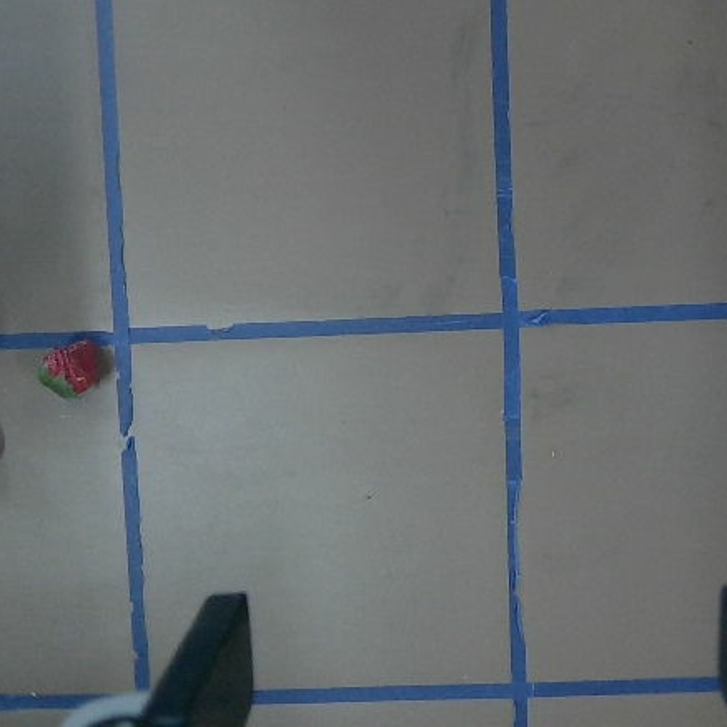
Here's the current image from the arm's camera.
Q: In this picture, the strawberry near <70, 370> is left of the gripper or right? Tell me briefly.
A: To bring the tool in line with the strawberry near <70, 370>, nudge it left.
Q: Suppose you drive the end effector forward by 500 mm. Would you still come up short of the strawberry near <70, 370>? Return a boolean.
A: False
